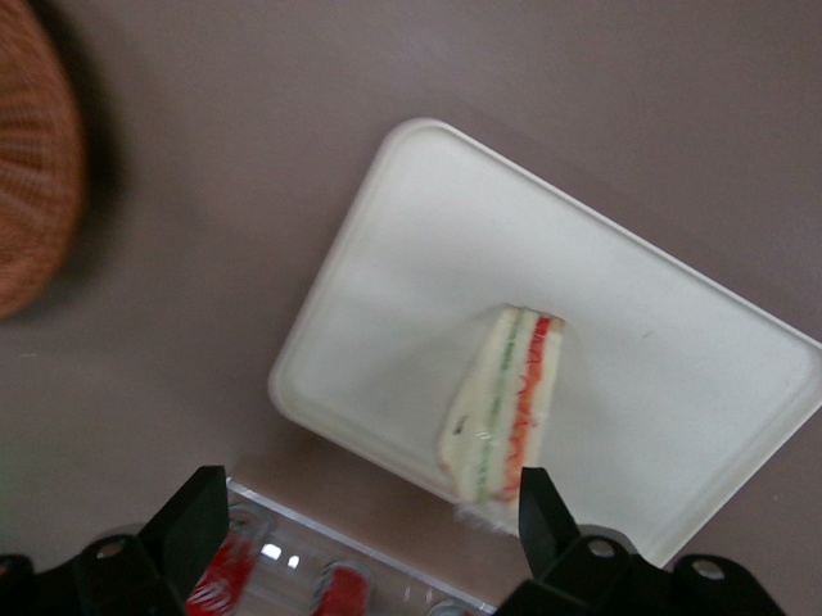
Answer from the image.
**Question:** Where's the tray at (411, 257) relative to the claw, left or right?
(1) left (2) right
**Answer:** 2

**Question:** Tell me the sideways distance I'd have to cover to line up with the reddish-brown wicker basket at (30, 180).
(1) left 0.27 meters (2) right 0.27 meters
**Answer:** 1

**Question:** Would the hand remain short of the reddish-brown wicker basket at (30, 180) following a 0.1 meters forward move along its axis?
(1) Yes (2) No
**Answer:** 1

